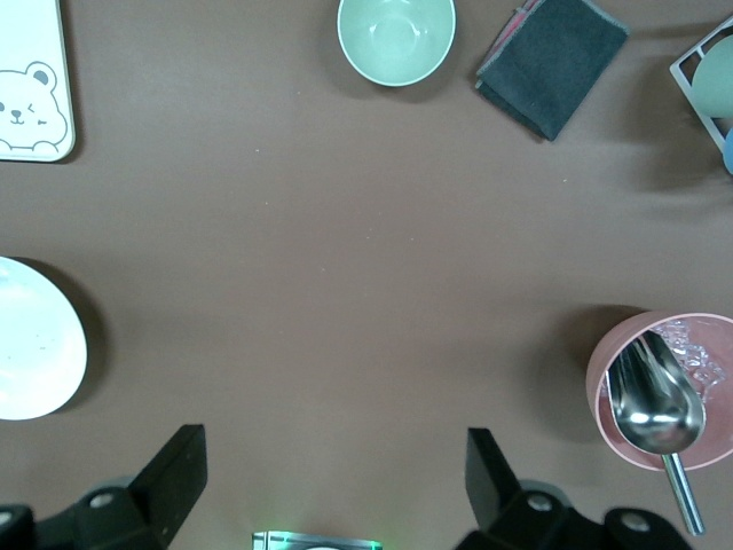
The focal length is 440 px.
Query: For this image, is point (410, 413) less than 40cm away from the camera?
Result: Nope
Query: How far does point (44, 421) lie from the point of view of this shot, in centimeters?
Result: 62.0cm
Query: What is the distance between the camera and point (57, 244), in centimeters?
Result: 56.0cm
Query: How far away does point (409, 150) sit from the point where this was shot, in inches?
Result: 20.7in
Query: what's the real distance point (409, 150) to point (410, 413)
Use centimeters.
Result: 34.6cm
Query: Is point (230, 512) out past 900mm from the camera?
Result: Nope
